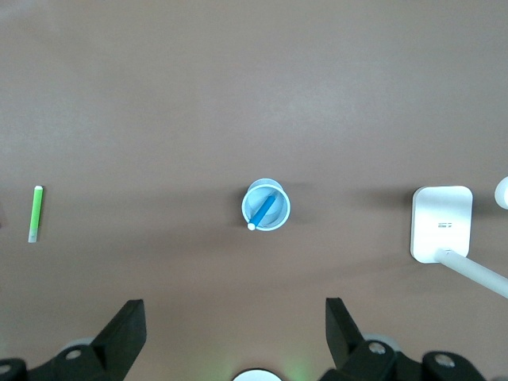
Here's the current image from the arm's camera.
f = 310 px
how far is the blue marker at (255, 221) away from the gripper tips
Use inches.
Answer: 16.3 in away.
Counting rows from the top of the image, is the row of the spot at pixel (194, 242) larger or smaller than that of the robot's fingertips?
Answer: The row number is smaller for the spot at pixel (194, 242).
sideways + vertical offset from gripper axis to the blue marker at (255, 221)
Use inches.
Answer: Move the gripper 0.5 in to the right and 1.7 in down.
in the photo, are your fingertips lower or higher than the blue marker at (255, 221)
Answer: The fingertips are lower in the photo.
